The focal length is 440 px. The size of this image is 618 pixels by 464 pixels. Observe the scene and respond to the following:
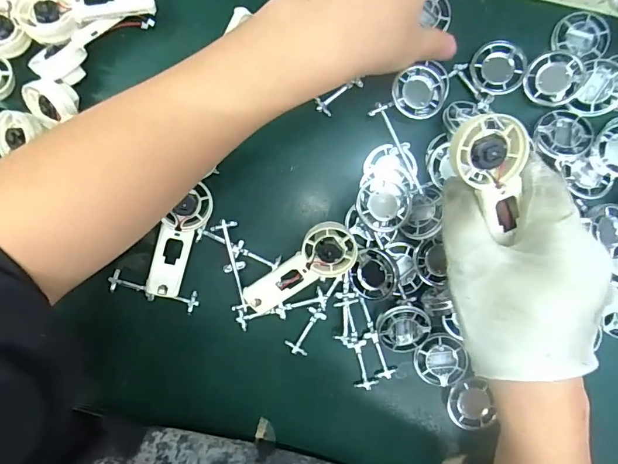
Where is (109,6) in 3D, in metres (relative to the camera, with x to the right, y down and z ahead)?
(-0.142, -0.161, 0.311)

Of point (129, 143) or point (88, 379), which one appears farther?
point (88, 379)

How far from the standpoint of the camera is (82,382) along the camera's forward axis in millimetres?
354

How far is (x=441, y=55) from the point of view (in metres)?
0.31

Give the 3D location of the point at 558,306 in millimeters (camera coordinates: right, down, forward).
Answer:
(128, 38, 224)

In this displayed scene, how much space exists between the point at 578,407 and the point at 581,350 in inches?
1.65

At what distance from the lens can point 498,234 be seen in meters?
0.24

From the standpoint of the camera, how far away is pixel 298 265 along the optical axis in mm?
313

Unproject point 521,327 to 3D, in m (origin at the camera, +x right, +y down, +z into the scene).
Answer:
(0.110, 0.049, 0.225)

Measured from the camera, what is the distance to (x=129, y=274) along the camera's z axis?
0.35 m

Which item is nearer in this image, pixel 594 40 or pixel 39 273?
pixel 39 273

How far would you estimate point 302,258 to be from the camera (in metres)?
0.31

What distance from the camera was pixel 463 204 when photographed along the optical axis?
247mm

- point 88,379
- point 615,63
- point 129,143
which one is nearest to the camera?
point 129,143

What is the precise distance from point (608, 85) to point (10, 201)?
0.38m

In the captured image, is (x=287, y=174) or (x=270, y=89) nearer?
(x=270, y=89)

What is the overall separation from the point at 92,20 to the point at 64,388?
0.931 ft

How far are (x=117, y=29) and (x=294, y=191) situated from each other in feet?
0.59

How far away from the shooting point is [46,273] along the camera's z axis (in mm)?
232

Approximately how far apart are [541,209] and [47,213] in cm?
25.1

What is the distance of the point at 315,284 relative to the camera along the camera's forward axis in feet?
1.09

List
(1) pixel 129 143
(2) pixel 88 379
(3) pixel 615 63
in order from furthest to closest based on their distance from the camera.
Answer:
(2) pixel 88 379 > (3) pixel 615 63 > (1) pixel 129 143

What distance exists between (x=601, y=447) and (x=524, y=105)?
0.29m
